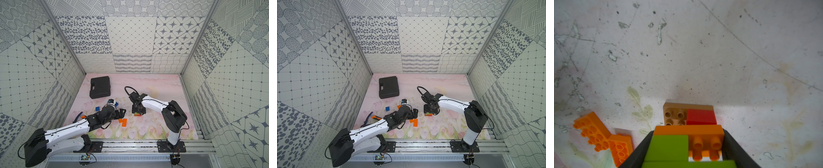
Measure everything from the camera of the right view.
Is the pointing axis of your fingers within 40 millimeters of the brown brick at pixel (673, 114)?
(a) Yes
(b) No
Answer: a
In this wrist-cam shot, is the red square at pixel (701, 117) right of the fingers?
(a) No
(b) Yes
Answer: b
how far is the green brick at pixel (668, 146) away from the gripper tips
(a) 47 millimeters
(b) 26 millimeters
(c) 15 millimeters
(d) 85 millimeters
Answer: b
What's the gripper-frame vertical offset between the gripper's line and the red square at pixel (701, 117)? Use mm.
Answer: up 8 millimeters
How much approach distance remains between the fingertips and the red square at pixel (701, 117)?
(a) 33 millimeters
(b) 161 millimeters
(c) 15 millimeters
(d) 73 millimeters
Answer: c
